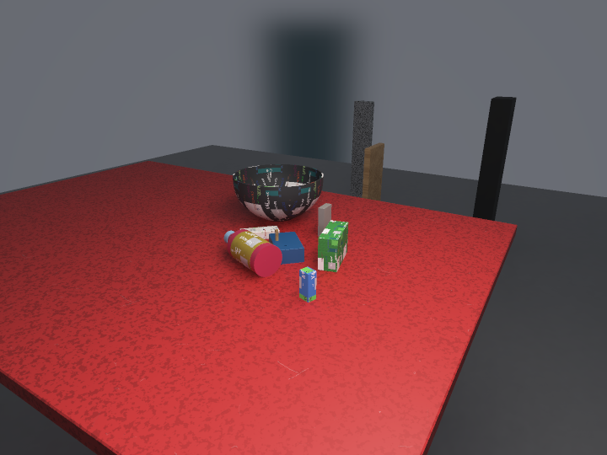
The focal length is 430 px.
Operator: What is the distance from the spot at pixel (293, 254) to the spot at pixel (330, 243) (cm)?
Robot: 9.1
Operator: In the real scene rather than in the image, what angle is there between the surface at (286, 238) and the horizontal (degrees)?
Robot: 0
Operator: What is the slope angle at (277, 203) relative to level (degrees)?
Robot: 73
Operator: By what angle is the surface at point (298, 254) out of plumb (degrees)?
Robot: 0
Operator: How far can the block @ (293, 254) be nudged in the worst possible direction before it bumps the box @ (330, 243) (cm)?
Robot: 3.6
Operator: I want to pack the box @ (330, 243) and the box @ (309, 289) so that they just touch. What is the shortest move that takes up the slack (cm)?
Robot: 9.7
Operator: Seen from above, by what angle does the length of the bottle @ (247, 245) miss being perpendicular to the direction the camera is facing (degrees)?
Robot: 52
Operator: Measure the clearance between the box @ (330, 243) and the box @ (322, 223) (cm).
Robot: 7.0
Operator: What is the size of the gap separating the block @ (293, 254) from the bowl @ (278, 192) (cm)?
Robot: 9.0
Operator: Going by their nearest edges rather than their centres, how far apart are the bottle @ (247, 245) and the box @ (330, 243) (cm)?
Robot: 7.0
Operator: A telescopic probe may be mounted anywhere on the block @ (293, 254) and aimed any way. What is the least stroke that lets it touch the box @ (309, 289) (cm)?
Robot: 12.8
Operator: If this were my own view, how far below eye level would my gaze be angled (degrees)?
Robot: 22
